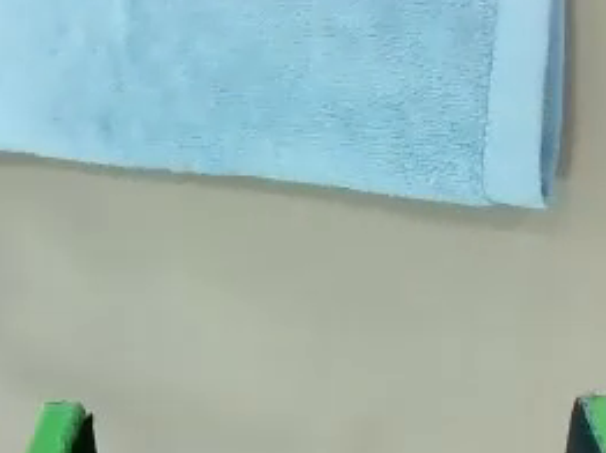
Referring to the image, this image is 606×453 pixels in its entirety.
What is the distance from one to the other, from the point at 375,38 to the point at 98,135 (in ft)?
0.481

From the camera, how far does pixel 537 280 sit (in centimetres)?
29.8

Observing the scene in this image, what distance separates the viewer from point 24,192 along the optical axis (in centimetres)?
41.9

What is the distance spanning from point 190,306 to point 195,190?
5.5cm

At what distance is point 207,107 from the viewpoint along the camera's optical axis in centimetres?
34.5

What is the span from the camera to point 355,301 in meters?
0.338

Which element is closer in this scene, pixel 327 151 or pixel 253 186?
pixel 327 151

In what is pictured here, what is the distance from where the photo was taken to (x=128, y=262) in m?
0.394

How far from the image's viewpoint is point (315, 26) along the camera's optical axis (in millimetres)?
311

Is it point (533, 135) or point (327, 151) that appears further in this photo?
point (327, 151)

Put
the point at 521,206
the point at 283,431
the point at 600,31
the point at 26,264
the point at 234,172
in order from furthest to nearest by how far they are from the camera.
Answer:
the point at 26,264 → the point at 283,431 → the point at 234,172 → the point at 521,206 → the point at 600,31

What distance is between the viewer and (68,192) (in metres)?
0.403

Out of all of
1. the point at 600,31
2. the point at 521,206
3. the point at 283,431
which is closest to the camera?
the point at 600,31

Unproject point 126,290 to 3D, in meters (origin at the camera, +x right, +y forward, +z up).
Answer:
(-0.086, 0.400, -0.031)

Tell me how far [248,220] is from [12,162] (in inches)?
5.79

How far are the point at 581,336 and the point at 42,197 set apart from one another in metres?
0.268

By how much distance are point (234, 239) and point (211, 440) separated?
10.8 cm

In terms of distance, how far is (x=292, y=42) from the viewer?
31.8 cm

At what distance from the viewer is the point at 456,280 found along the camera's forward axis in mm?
313

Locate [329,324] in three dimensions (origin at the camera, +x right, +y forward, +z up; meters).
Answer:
(0.011, 0.347, -0.041)

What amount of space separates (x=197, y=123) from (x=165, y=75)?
26 millimetres

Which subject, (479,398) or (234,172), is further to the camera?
(234,172)

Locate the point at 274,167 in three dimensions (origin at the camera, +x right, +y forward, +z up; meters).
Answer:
(-0.012, 0.337, 0.024)
